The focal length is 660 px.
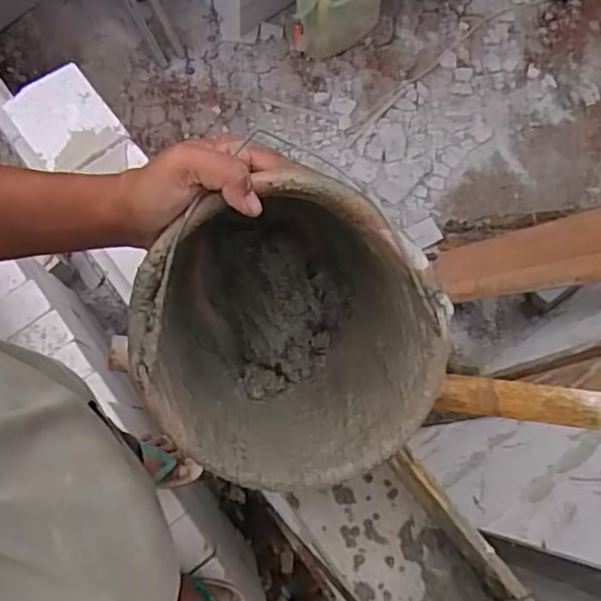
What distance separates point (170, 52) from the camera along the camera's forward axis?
8.513 feet

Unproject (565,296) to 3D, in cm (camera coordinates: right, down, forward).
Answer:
(92.4, -2.3, 247.8)

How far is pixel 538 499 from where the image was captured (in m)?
1.01

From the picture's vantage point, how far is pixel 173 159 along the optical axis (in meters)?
0.43

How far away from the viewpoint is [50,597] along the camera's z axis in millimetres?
341

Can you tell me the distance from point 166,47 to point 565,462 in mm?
2180

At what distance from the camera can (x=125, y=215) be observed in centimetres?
44.8

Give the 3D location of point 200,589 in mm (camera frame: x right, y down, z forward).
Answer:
(-196, 555, 1304)

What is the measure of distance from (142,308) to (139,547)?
16.4 cm

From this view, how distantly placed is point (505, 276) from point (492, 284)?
59 mm

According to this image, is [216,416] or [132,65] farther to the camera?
[132,65]

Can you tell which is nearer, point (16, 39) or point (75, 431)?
point (75, 431)

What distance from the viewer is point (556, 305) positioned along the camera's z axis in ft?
8.10

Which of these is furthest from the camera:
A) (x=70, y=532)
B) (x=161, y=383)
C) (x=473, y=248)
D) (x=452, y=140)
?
(x=452, y=140)

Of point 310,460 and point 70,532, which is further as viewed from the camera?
point 310,460

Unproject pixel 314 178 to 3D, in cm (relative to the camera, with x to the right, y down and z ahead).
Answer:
(0.9, -8.6, 46.3)

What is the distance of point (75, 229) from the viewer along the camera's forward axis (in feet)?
1.50

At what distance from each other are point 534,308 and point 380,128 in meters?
0.89

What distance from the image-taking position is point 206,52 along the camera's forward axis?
2.64 meters

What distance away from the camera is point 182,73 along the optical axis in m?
2.63

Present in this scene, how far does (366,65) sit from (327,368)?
2345mm

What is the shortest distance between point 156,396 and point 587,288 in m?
2.18

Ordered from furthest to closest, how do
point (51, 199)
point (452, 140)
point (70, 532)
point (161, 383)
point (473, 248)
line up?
point (452, 140), point (473, 248), point (161, 383), point (51, 199), point (70, 532)
